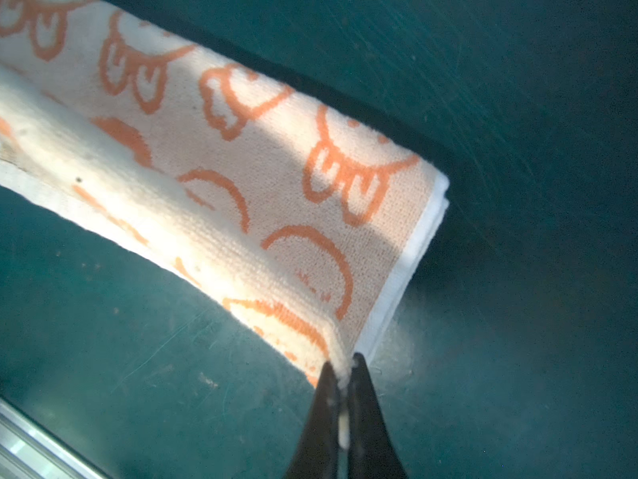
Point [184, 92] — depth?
5.2 in

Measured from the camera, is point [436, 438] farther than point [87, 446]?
No

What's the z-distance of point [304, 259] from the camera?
4.9 in

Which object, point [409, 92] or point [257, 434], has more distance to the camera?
Point [257, 434]

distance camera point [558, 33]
4.1 in

